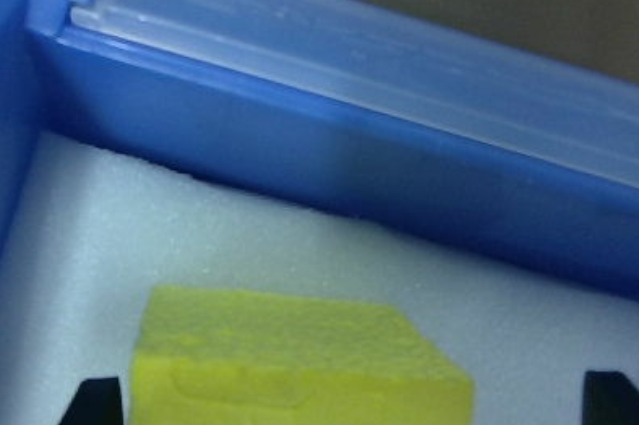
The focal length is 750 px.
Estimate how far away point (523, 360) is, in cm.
19.0
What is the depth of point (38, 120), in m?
0.172
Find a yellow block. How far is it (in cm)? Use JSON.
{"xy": [292, 404], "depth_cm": 12.4}
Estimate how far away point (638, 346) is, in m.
0.193
